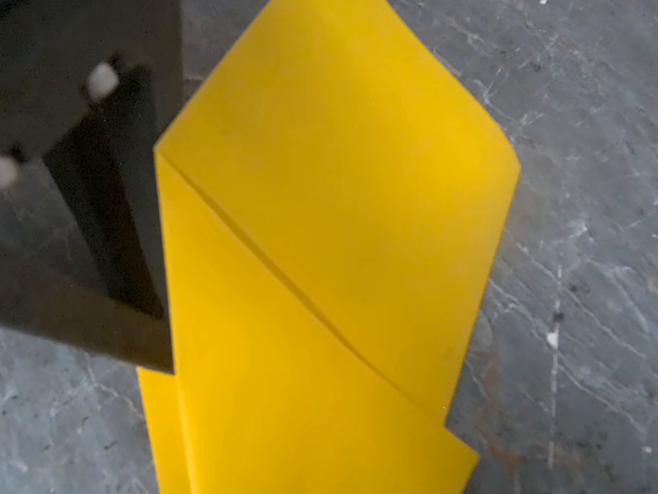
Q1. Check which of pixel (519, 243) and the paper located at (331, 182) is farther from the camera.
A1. Pixel (519, 243)

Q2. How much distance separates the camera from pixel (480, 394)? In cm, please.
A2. About 13.5 cm

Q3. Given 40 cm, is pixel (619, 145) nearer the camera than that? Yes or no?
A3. Yes

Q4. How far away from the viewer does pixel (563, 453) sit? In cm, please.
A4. About 13.3 cm

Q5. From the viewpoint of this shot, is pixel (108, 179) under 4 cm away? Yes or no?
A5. No

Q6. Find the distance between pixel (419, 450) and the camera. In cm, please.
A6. About 11.3 cm

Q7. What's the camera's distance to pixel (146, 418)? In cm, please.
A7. About 11.1 cm

